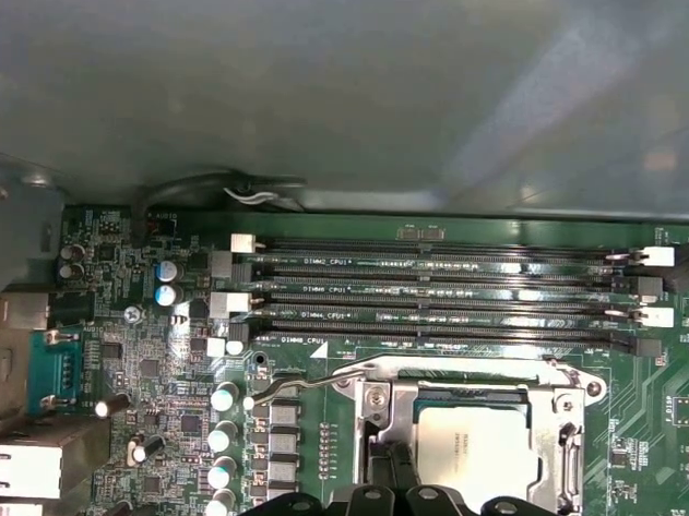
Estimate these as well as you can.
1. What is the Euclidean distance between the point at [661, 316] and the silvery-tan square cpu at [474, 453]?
7.8 centimetres.
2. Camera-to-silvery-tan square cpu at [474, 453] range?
15.3 centimetres.
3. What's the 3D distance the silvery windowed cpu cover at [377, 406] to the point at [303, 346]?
3.5 centimetres.
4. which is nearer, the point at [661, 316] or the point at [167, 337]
The point at [661, 316].
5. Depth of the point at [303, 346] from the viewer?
16.3 centimetres.
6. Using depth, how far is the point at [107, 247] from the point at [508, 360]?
15.9 centimetres.
